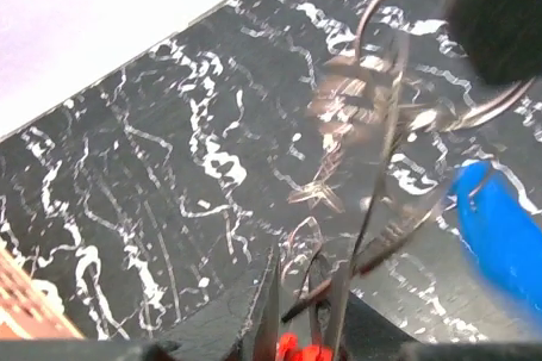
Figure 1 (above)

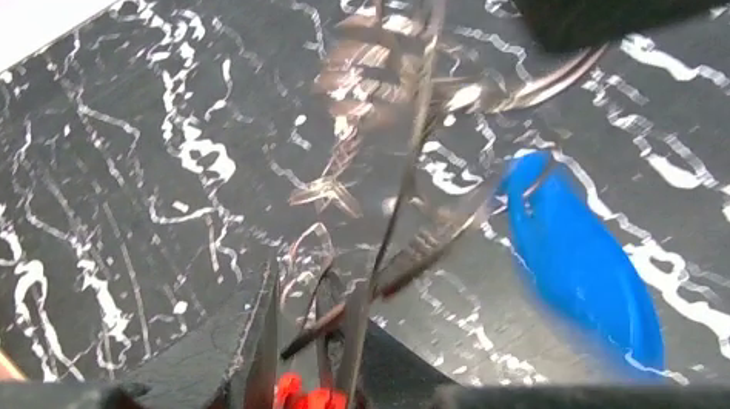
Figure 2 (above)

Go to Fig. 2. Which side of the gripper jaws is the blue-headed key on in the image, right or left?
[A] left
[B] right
[B] right
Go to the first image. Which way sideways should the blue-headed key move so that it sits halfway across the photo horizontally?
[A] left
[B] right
[A] left
